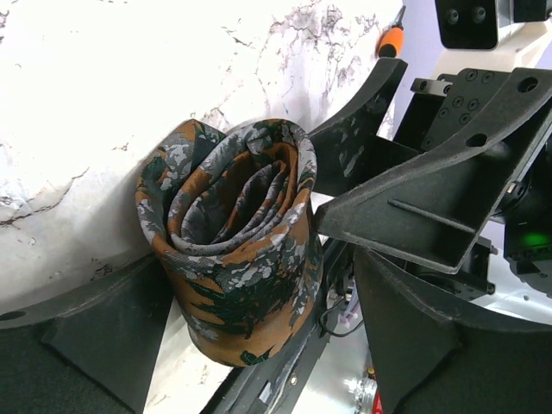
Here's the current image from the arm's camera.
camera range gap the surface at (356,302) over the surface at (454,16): 0.32 m
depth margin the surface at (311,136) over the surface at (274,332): 0.07 m
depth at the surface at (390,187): 0.15 m
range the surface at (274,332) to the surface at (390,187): 0.08 m
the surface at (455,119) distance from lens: 0.19 m
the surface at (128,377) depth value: 0.10 m
